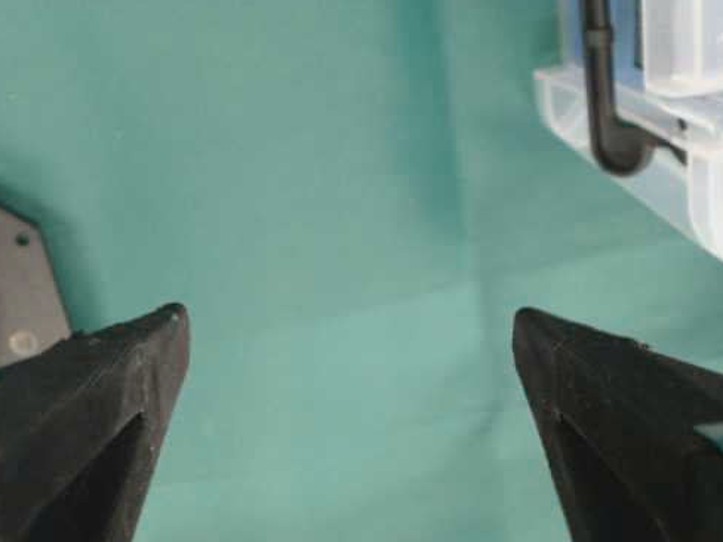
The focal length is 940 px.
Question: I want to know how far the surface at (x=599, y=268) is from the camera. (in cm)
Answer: ~46.6 centimetres

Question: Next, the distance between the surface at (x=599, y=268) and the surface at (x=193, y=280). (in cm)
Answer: ~19.7 centimetres

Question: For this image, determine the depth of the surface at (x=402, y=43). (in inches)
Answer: ~16.1 inches

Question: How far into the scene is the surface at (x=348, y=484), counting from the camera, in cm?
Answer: ~48.9 centimetres

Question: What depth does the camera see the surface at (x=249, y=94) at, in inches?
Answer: ~16.0 inches

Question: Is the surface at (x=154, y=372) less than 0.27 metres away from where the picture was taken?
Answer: yes

